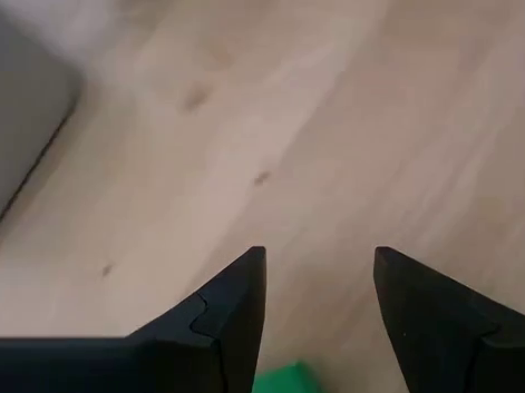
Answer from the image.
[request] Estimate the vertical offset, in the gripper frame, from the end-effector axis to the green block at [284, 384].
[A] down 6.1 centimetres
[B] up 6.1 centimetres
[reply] A
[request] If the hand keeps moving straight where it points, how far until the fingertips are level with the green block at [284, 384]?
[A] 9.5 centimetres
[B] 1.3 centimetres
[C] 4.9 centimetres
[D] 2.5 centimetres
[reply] B
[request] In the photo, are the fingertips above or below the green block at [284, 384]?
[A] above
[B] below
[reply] A
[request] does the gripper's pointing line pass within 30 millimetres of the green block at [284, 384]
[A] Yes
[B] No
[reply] B
